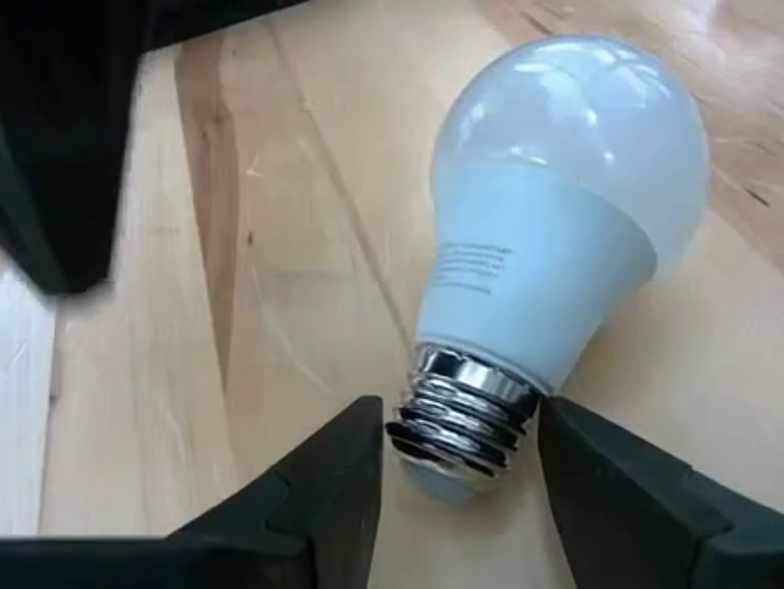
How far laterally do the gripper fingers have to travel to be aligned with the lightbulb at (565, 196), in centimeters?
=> 1.7 cm to the right
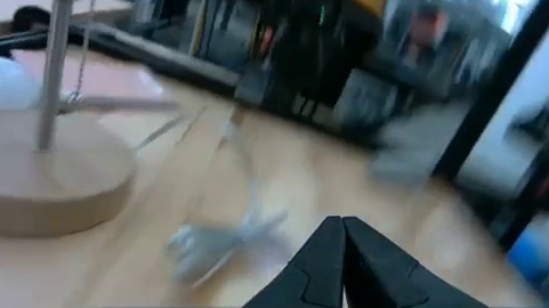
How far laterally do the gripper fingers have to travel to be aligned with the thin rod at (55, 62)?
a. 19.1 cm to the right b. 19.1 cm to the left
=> b
